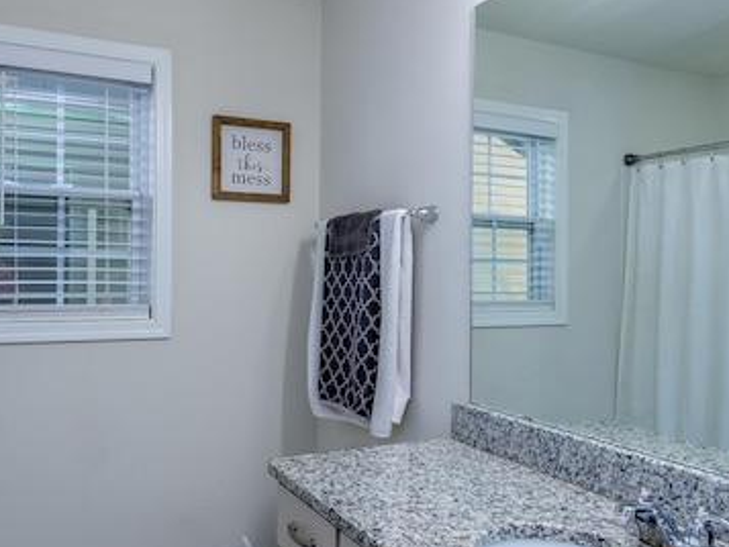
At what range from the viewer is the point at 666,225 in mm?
1268

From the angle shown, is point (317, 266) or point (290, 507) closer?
point (290, 507)

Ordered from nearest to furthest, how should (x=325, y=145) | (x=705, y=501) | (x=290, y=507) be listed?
(x=705, y=501), (x=290, y=507), (x=325, y=145)

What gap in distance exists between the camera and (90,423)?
74.8 inches

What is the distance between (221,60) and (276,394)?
1289 mm

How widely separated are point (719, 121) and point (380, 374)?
104cm

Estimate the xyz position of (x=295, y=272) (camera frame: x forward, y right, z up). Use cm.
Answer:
(229, -28, 0)

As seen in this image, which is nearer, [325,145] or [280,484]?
[280,484]

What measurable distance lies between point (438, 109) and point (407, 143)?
163 millimetres

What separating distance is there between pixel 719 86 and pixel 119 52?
1732 millimetres

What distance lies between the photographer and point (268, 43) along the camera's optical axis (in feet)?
7.29

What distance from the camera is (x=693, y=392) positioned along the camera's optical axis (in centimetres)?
122

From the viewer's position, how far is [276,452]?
2267mm

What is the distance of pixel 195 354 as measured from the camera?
6.84 feet

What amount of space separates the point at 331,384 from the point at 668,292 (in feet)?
3.55

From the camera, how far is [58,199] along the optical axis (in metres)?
1.87

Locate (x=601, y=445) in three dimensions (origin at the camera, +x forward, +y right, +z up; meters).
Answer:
(1.31, 0.48, -0.36)

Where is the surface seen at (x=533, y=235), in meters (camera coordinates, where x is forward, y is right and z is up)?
(1.54, 0.42, 0.10)

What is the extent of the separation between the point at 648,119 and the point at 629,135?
5 cm

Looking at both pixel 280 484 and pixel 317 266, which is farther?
pixel 317 266

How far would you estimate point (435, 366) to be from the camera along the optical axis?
5.76 feet

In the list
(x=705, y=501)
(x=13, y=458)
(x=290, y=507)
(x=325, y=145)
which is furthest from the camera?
(x=325, y=145)

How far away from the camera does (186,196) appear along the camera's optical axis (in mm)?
2064
